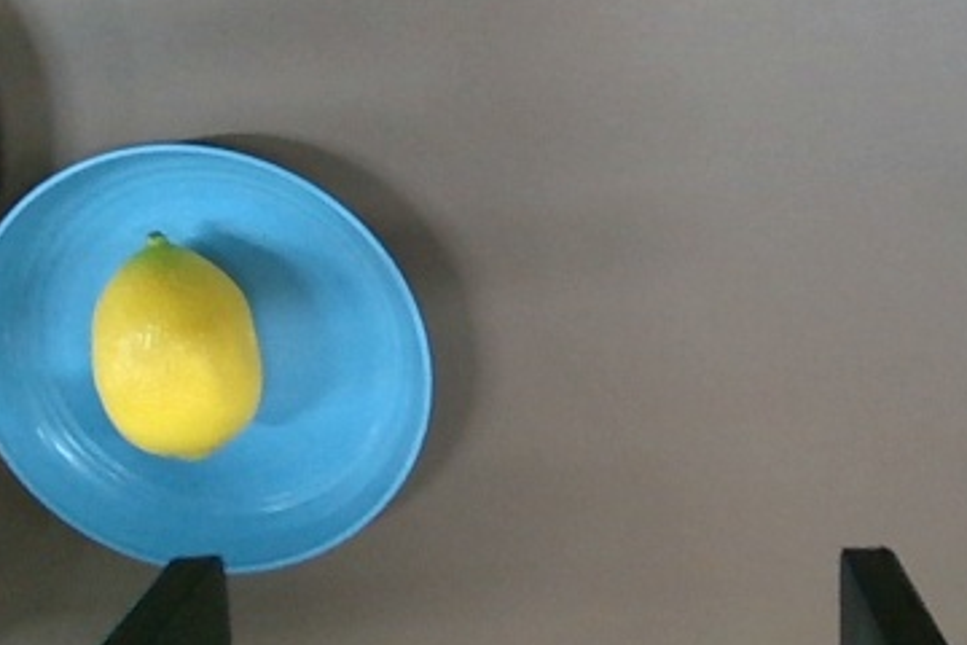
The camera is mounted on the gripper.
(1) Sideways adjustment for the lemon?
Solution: I'd say 15.0 cm left.
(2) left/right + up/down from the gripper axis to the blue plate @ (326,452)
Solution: Go 11.1 cm left and 9.3 cm down.
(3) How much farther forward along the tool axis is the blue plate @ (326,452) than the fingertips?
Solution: It's 29.1 cm.
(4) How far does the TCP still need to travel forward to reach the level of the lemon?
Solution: About 23.0 cm.
